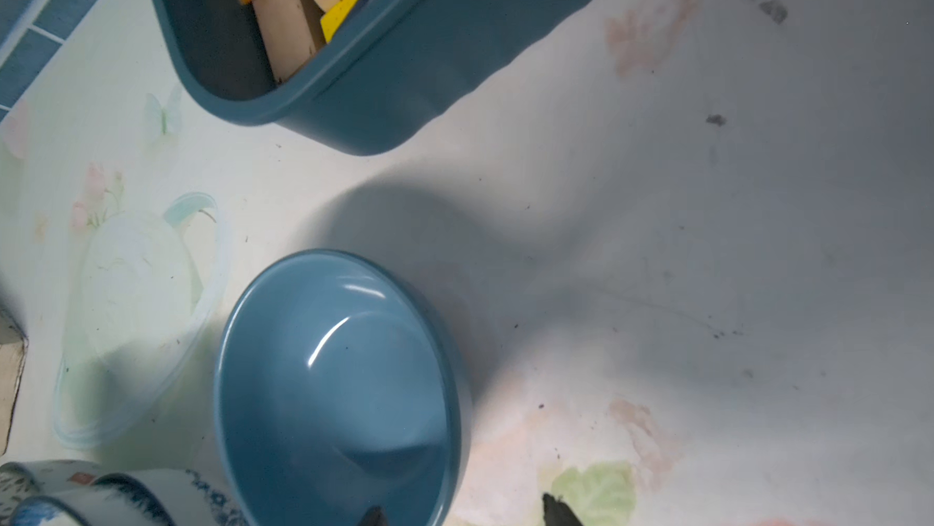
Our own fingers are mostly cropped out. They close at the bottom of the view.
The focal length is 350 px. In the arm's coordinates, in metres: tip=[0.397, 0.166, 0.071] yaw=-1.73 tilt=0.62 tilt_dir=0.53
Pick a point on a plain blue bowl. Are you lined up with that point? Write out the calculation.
Plain blue bowl: at (330, 407)
Going straight down, the gripper lands at: (514, 444)
Offset right in the picture ≈ -0.093 m
Offset up in the picture ≈ 0.007 m
Picture right, in the arm's axes = (cos(yaw), sin(yaw)) = (cos(-1.73), sin(-1.73)) = (-0.159, -0.987)
Picture up, in the arm's axes = (-sin(yaw), cos(yaw)) = (0.987, -0.159)
Move = offset right · picture right + offset up · picture up = -0.093 · (-0.159, -0.987) + 0.007 · (0.987, -0.159) = (0.022, 0.091) m
Goal = tip + move = (0.397, 0.166) + (0.022, 0.091) = (0.419, 0.257) m
Length of the move = √(0.022² + 0.091²) = 0.094 m
Lined up (within 0.02 m)? 0.094 ≥ 0.02, so no
